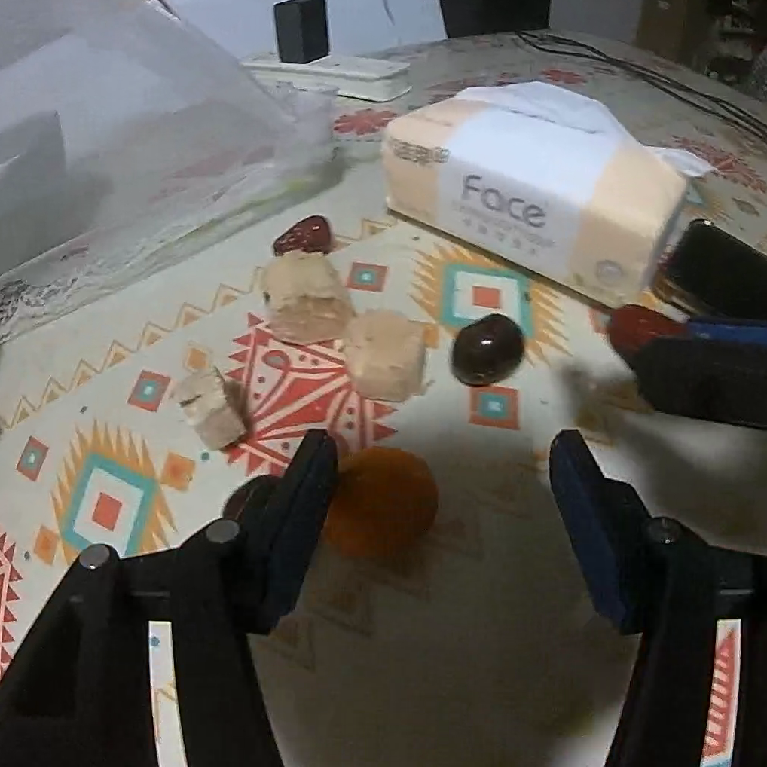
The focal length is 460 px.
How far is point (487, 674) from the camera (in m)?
0.104
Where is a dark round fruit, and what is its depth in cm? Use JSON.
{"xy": [487, 349], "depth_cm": 16.2}
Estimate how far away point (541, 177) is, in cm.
18.0
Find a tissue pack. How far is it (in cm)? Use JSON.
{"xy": [536, 192], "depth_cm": 18.0}
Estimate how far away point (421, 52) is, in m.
0.498
